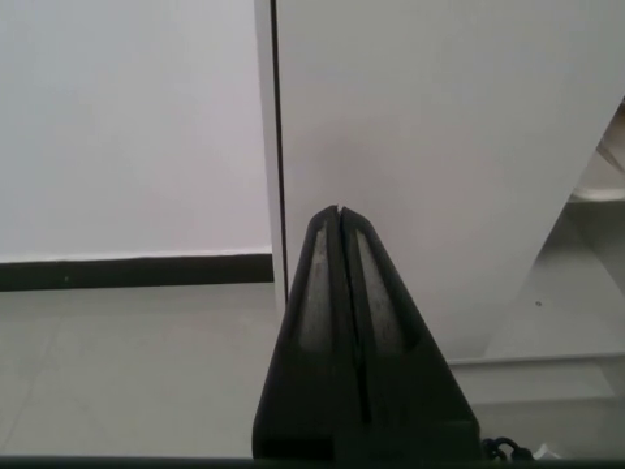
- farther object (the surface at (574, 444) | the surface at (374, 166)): the surface at (574, 444)
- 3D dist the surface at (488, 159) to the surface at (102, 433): 662 mm
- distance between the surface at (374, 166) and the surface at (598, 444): 623 mm
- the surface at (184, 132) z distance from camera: 632 mm
